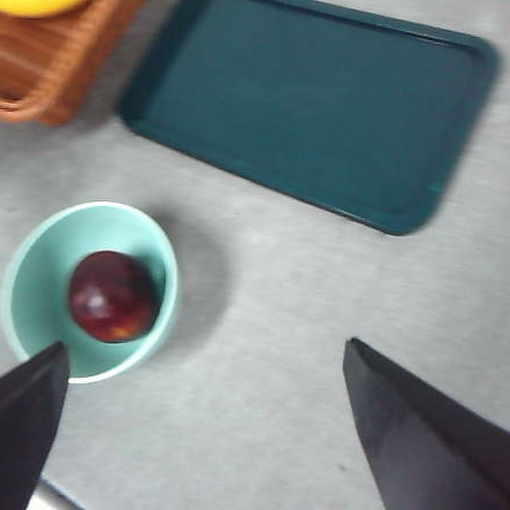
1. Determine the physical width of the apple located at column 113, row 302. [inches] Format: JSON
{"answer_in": 2.3}
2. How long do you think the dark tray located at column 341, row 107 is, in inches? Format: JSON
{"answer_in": 10.4}
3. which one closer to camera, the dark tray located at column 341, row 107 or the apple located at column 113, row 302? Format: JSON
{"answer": "apple"}
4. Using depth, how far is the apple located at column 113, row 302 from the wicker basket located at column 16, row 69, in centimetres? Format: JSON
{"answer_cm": 27.6}
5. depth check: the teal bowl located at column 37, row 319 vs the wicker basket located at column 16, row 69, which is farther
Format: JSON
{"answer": "wicker basket"}
